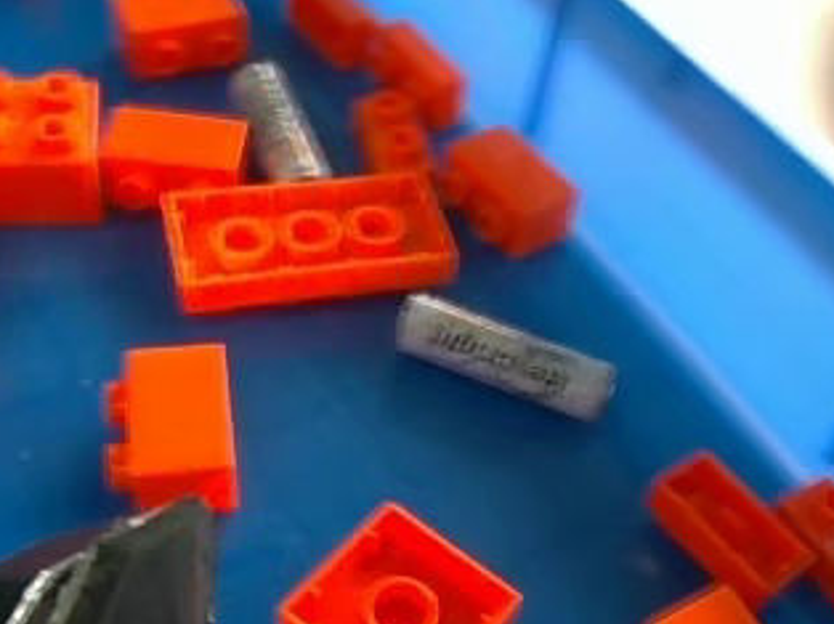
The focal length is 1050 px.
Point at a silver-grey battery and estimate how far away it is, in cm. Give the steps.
Location: (447, 335)
Edges: (398, 316), (609, 397)
Span in pixels = √((609 − 398)² + (397 − 316)²) = 226 px
True span ≈ 4.8 cm
Distance from the camera = focal length × true span ÷ span in pixels = 1050 × 4.8 ÷ 226 = 22.3 cm
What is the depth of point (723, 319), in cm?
23.5
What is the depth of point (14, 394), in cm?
21.0
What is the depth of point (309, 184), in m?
0.242
